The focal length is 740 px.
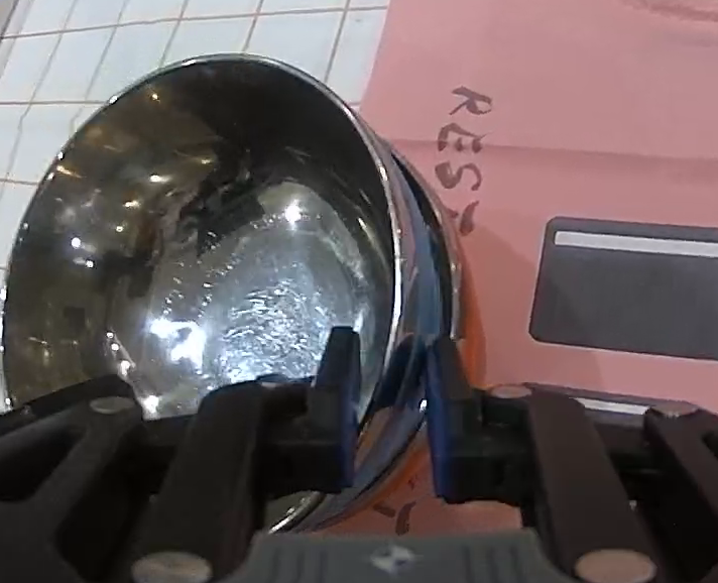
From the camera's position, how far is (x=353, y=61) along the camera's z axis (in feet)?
1.01

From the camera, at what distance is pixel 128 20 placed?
1.250ft

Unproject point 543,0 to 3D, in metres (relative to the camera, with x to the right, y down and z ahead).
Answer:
(0.073, -0.114, 0.278)

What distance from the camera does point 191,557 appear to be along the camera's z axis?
63 mm

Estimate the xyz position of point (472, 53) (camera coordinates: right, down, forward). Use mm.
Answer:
(45, -93, 286)

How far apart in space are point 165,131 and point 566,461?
142mm

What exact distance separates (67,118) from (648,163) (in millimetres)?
296

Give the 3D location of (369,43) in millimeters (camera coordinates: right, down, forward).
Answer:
(4, -104, 308)

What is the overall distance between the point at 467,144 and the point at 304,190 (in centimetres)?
10.8

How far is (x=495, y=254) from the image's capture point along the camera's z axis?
0.859 ft

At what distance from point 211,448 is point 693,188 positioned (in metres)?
0.21

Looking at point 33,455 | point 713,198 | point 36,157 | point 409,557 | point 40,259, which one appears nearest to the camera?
point 409,557

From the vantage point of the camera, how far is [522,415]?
0.10 meters

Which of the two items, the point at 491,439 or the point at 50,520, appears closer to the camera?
the point at 50,520

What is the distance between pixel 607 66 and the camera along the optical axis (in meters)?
0.26

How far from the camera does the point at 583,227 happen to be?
251 mm

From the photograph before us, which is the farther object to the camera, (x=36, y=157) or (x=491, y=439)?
(x=36, y=157)

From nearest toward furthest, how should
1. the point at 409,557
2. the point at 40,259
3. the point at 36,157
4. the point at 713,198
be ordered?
1. the point at 409,557
2. the point at 40,259
3. the point at 713,198
4. the point at 36,157

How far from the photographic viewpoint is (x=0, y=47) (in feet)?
1.43

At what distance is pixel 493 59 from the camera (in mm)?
281

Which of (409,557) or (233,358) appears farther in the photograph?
(233,358)

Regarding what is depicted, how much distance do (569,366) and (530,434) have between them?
161 millimetres

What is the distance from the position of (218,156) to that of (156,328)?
0.05 metres
